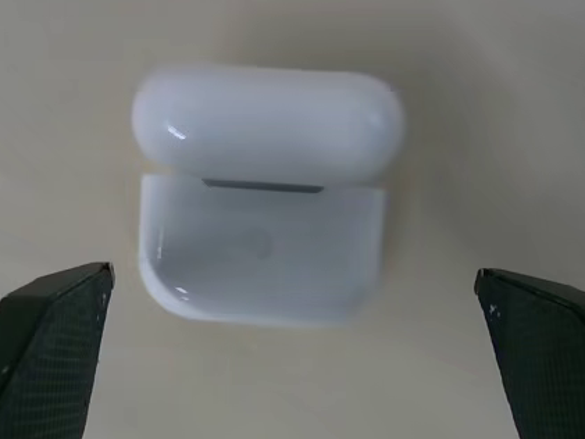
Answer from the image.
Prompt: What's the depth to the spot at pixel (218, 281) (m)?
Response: I'd estimate 0.104 m.

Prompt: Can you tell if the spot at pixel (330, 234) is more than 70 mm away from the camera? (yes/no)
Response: Yes

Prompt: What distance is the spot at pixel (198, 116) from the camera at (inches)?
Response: Somewhere near 3.5 in.

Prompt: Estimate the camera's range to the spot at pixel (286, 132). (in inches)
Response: 3.5 in.

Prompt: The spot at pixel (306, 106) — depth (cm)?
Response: Maybe 8.8 cm.

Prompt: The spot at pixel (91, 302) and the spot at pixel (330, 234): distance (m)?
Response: Just about 0.046 m.

